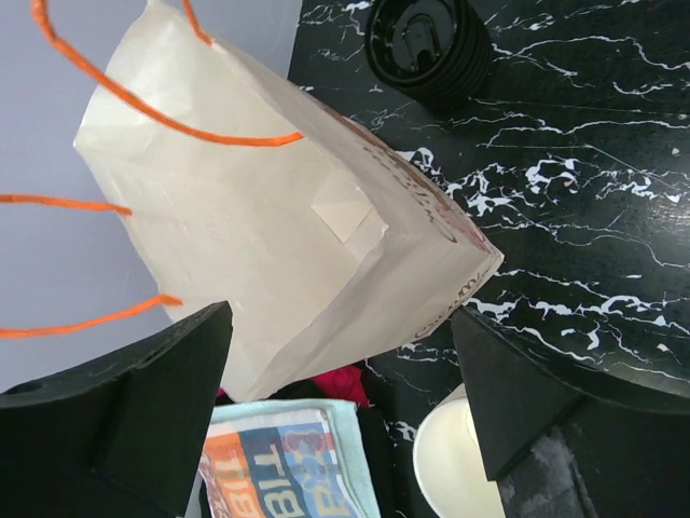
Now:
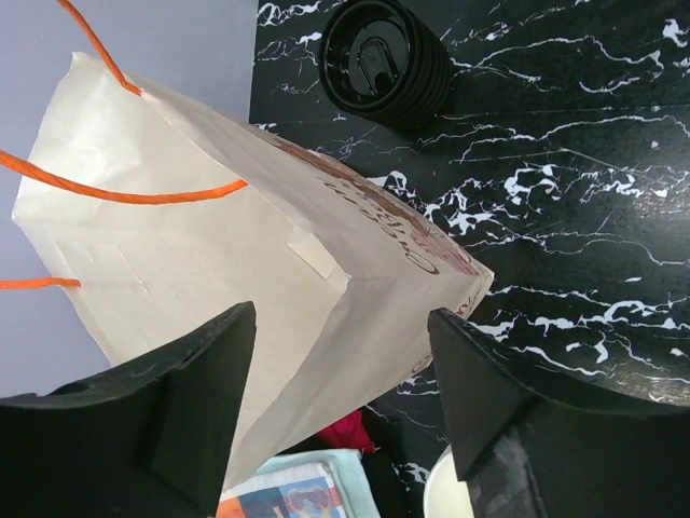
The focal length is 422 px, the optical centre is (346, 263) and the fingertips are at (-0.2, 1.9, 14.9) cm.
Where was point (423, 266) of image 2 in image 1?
[444, 233]
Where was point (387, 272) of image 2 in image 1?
[415, 231]
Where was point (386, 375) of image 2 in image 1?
[393, 332]
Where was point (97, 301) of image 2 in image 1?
[145, 230]
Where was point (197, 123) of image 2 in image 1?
[258, 77]
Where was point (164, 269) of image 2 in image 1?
[201, 211]
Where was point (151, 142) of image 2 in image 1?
[202, 90]
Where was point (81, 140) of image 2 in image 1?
[141, 82]
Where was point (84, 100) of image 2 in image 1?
[150, 44]
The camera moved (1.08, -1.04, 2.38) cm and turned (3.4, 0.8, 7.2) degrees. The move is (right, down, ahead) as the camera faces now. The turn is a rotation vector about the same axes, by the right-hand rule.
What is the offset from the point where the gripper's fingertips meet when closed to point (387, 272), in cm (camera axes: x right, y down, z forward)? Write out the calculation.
Match in image 1: (415, 231)
Lens distortion: small
Without the rotation = (415, 231) rotated by (-3.4, -0.8, -7.2) degrees = (406, 248)
Shift in y = 248 - 272 = -24 px
Pixels from centre = 248 - 263 = -15 px
Depth = (focal length × move down - pixels from centre × move ahead) / shift = (422 × (-1.04) - (-15) × 2.38) / (-24) = (-438.88 - (-35.7)) / (-24) = -403.18 / (-24) = 16.8 cm
Right of the camera = (x - centre x) × depth / focal length = (387 - 346) × 16.8 / 422 = 1.6 cm
Down from the camera = (y - centre y) × depth / focal length = (272 - 263) × 16.8 / 422 = 0.4 cm
Offset = (right, down, depth) - fingertips = (1.6, 0.4, 16.8) - (-0.2, 1.9, 14.9) = (1.8, -1.5, 1.9) cm
Is that point where the fingertips would close? no
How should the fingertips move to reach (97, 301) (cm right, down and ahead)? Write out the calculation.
Match in image 1: (145, 230)
Lens distortion: small
Without the rotation = (145, 230) rotated by (-3.4, -0.8, -7.2) degrees = (137, 281)
Shift in x = 137 - 97 = 40 px
Pixels from centre = 137 - 346 = -209 px
Depth = (focal length × move right - pixels from centre × move ahead) / shift = (422 × 1.08 - (-209) × 2.38) / 40 = (455.76 - (-497.42)) / 40 = 953.18 / 40 = 23.8 cm
Right of the camera ≈ -14.2 cm
Down from the camera ≈ 2.2 cm
Offset = (right, down, depth) - fingertips = (-14.2, 2.2, 23.8) - (-0.2, 1.9, 14.9) = (-14.0, 0.3, 8.9) cm
Is that point where the fingertips would close? no
